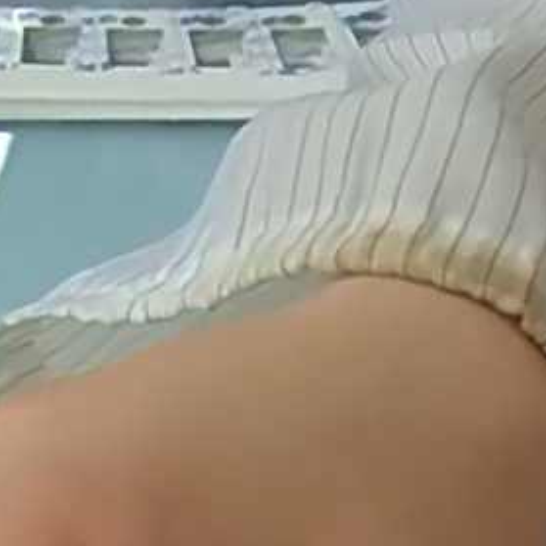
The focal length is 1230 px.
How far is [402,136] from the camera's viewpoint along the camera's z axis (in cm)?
18.3

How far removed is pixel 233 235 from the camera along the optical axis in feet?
0.66

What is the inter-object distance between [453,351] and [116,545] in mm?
50

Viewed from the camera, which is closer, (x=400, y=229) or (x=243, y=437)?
(x=243, y=437)

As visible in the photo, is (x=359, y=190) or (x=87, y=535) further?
(x=359, y=190)

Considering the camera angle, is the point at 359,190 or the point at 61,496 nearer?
the point at 61,496

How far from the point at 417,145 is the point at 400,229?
0.057ft

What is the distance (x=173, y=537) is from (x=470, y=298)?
0.176 ft

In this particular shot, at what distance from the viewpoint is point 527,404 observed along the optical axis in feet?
0.50

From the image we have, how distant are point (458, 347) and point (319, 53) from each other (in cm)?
29.0

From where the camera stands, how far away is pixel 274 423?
0.459 ft

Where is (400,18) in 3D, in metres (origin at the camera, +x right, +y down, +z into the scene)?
(0.035, -0.071, 0.344)

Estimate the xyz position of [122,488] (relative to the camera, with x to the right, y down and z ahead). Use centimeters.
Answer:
(-1.6, 2.2, 12.8)

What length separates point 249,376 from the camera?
14.5 cm

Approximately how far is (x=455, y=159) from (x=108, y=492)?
0.08 meters

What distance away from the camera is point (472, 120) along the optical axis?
0.18 metres

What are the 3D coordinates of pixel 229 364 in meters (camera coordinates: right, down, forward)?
(-0.005, 0.011, 0.146)

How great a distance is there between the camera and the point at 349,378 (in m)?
0.15

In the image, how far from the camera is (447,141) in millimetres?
180

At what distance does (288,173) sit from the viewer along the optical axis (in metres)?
0.20

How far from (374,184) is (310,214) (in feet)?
0.04
